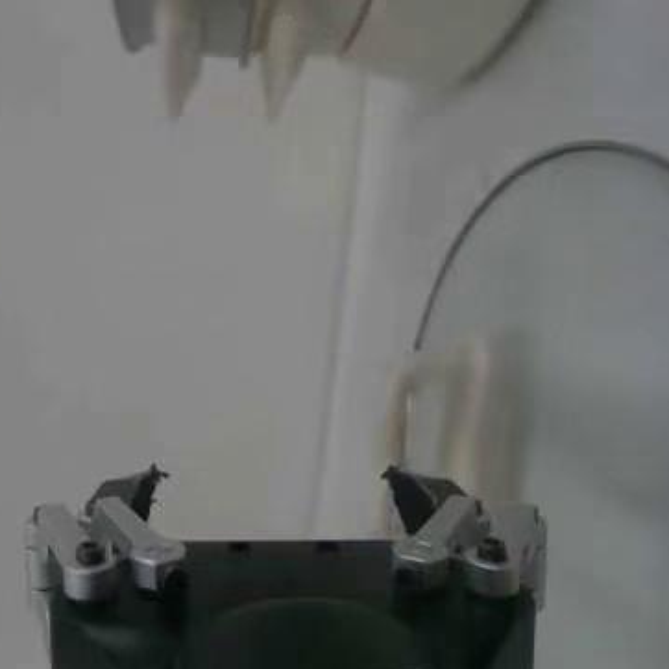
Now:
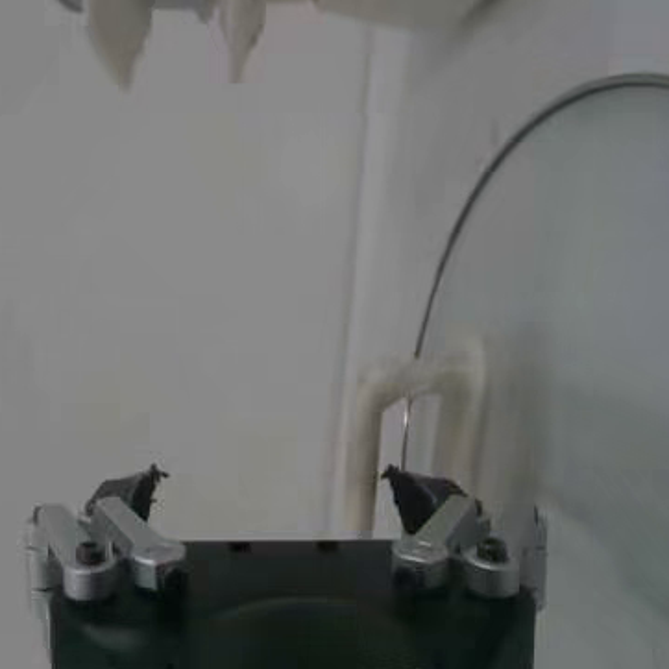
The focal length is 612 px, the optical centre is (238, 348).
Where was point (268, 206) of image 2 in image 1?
[270, 229]
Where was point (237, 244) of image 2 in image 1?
[240, 263]
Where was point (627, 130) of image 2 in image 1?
[598, 183]
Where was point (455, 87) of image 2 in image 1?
[450, 136]
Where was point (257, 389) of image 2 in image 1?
[256, 395]
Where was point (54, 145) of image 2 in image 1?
[75, 166]
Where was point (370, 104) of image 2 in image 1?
[364, 142]
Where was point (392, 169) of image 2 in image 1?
[386, 200]
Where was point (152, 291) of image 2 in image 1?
[162, 303]
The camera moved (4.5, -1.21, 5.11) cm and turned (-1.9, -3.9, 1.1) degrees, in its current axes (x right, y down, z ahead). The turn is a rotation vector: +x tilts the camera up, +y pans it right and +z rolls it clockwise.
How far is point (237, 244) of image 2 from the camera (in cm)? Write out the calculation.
In image 1: (240, 263)
Lens distortion: small
Corrected for the turn = (240, 263) rotated by (1.9, 3.9, -1.1) degrees = (280, 242)
Parallax in x = 280 - 237 = 43 px
Pixels from centre = 280 - 238 = 42 px
Depth = (focal length * move right - pixels from centre * move ahead) / parallax = (612 * 4.5 - 42 * 5.11) / 43 = (2754 - 214.62) / 43 = 2539.38 / 43 = 59.1 cm
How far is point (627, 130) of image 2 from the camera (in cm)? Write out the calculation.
In image 1: (598, 183)
Lens distortion: small
Corrected for the turn = (598, 183) rotated by (1.9, 3.9, -1.1) degrees = (657, 145)
Parallax in x = 657 - 627 = 30 px
Pixels from centre = 657 - 238 = 419 px
Depth = (focal length * move right - pixels from centre * move ahead) / parallax = (612 * 4.5 - 419 * 5.11) / 30 = (2754 - 2141.09) / 30 = 612.91 / 30 = 20.4 cm
